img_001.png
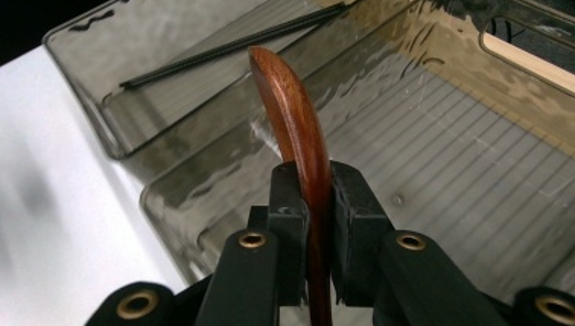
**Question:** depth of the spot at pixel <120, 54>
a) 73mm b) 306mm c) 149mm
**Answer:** b

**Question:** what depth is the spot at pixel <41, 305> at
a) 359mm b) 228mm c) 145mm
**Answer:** b

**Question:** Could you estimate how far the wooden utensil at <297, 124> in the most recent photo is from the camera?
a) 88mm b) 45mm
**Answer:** a

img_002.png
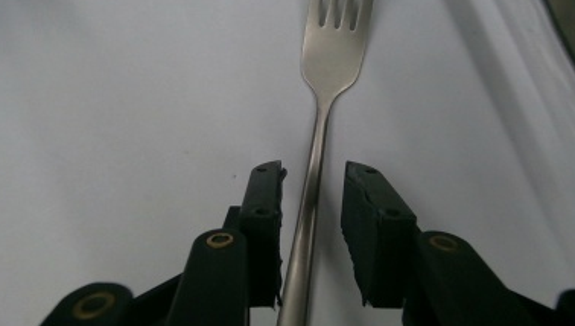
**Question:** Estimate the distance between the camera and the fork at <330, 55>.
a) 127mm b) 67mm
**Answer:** a

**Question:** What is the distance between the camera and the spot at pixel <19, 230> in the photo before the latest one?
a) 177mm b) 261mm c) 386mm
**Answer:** b

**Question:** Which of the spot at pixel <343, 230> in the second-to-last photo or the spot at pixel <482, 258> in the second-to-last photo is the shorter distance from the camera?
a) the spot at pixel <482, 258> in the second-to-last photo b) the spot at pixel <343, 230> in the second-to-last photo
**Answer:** b

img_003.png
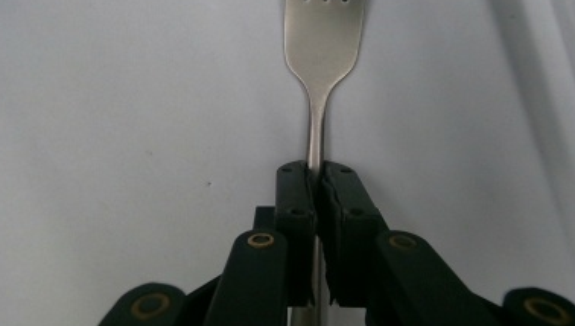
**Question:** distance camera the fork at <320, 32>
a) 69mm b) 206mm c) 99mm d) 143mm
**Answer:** c

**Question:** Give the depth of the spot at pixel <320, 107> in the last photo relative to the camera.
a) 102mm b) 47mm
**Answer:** a

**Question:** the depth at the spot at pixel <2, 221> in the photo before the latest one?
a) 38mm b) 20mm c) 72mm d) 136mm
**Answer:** d

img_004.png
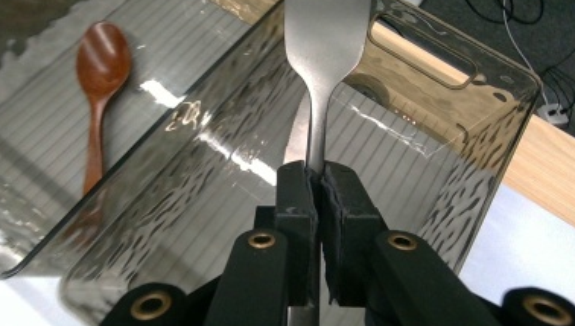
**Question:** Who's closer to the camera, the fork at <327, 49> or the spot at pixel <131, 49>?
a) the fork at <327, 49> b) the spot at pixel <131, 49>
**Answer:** a

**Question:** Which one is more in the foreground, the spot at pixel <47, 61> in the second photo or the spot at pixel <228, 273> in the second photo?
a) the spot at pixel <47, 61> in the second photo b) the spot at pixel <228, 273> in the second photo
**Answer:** b

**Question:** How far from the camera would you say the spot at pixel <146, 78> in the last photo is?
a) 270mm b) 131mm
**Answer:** a

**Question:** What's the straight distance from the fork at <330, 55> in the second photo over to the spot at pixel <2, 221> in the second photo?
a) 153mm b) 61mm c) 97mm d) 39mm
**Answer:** a

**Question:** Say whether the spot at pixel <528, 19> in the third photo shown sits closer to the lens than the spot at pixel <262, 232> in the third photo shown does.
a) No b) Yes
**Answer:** a

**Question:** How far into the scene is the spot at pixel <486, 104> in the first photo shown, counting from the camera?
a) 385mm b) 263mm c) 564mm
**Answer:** b

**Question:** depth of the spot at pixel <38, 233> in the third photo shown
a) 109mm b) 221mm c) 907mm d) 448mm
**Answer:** a

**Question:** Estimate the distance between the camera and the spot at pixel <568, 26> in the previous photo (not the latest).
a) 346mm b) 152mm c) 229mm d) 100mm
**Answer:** d

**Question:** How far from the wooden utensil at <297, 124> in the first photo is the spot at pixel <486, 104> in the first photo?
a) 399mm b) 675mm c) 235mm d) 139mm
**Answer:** c

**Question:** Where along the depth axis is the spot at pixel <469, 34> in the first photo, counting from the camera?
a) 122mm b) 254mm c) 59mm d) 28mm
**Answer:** b

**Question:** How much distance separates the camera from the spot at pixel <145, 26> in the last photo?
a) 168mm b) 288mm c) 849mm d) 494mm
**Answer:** b

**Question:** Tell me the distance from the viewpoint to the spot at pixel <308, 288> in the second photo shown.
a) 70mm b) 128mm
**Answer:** b

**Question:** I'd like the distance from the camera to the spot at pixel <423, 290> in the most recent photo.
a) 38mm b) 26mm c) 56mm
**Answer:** c

